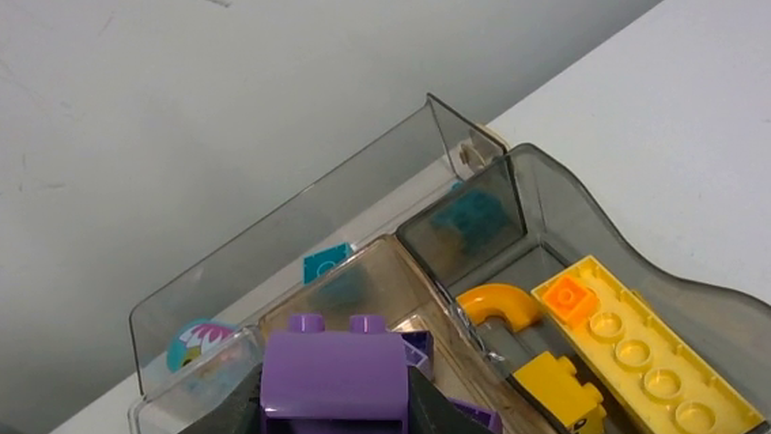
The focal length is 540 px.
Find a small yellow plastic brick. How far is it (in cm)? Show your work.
Location: (548, 378)
Endpoints: (533, 360), (603, 430)
Size in pixels = sqrt((603 - 533)^2 + (430 - 360)^2) = 99 px
Physical size: about 4.1 cm
Distance = focal length * physical size / size in pixels = 540 * 4.1 / 99 = 22.4 cm
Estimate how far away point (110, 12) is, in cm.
32.7
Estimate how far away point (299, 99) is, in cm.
40.8
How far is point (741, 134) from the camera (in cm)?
29.0
